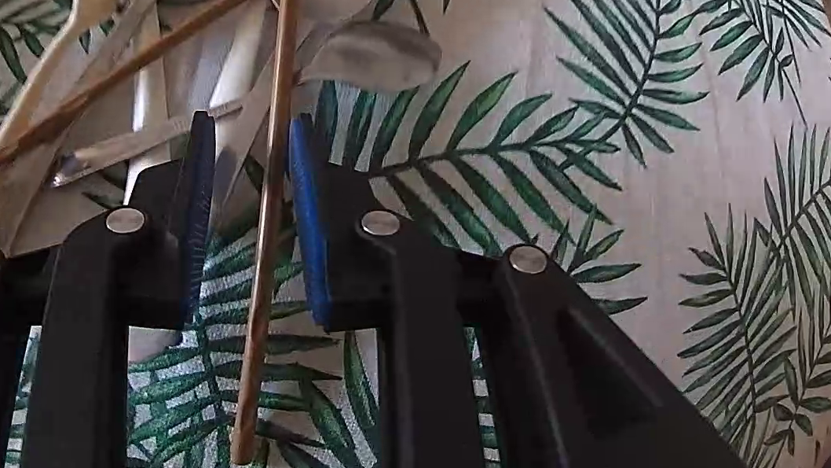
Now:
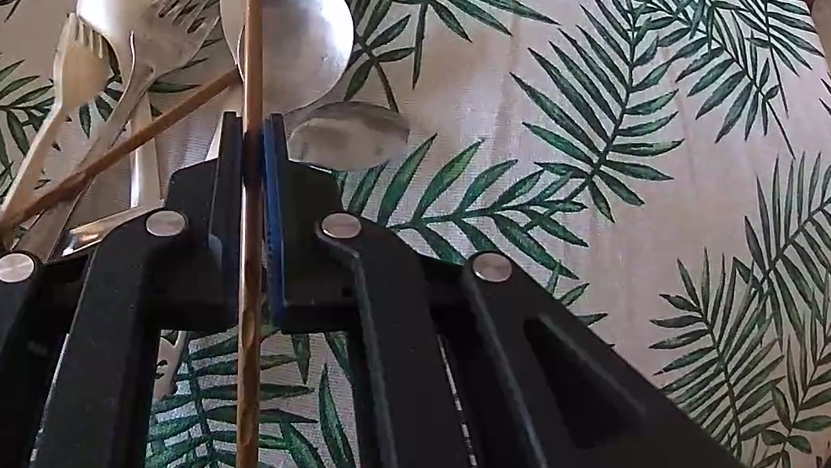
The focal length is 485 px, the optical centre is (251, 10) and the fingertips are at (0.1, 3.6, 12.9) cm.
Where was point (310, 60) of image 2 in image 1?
out of view
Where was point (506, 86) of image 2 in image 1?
[538, 19]
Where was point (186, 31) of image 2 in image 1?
out of view
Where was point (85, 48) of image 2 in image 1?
out of view
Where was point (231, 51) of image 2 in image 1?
out of view
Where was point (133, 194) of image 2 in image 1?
[136, 116]
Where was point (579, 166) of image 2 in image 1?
[612, 106]
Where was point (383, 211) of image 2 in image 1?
[416, 140]
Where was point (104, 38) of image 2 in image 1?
out of view
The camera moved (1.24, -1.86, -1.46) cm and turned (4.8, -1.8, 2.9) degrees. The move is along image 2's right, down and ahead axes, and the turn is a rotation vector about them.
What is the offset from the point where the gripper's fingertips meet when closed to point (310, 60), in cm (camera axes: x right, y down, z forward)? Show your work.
Same point in image 1: out of view, so can't triangulate
Depth by eye ≈ 17.0 cm
Right of the camera = (x − centre x) × depth ÷ focal length = (310 − 251) × 17.0 ÷ 485 = 2.1 cm
Down from the camera = (y − centre y) × depth ÷ focal length = (60 − 10) × 17.0 ÷ 485 = 1.8 cm
Offset = (right, down, depth) − fingertips = (2.1, 1.8, 17.0) − (0.1, 3.6, 12.9) = (2.0, -1.8, 4.1) cm
Would closing now pinch that exact spot? no
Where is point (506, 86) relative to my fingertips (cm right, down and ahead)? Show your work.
Same point in image 1: (538, 19)
Lens distortion: too large to triangulate
Depth by eye ≈ 16.6 cm
Right of the camera ≈ 9.8 cm
Down from the camera ≈ 2.9 cm
Offset = (right, down, depth) − fingertips = (9.8, 2.9, 16.6) − (0.1, 3.6, 12.9) = (9.7, -0.7, 3.7) cm
Would closing now pinch that exact spot? no
